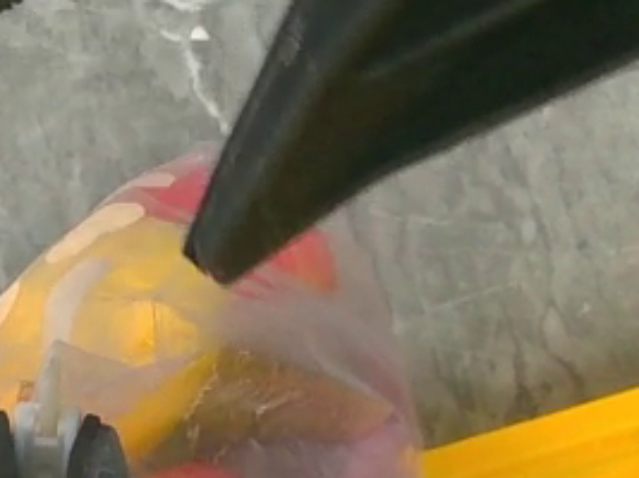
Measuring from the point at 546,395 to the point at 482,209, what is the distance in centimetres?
7.5

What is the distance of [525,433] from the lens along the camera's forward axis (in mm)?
331

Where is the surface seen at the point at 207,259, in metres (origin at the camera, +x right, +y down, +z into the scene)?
(-0.017, 0.003, 0.152)

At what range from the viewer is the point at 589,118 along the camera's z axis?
0.425m

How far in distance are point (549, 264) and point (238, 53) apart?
15.6 centimetres

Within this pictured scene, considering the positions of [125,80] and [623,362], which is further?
[125,80]

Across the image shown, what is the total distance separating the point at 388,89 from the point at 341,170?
14 millimetres

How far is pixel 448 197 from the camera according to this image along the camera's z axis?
0.422 meters

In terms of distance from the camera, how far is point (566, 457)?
38.3cm

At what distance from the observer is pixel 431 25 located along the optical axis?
0.143 meters

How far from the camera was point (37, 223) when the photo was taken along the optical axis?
44.5 cm

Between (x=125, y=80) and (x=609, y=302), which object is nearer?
(x=609, y=302)

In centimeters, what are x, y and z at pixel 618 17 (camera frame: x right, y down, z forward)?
(4.1, -3.1, 16.1)

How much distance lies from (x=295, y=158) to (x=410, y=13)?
23 millimetres

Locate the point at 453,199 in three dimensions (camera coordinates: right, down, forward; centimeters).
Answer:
(4.9, -1.4, 42.2)

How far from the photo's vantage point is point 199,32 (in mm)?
461

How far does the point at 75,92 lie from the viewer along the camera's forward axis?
462mm

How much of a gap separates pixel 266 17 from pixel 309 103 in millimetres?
330

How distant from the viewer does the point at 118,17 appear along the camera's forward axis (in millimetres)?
469

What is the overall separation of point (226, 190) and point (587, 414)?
21.4cm
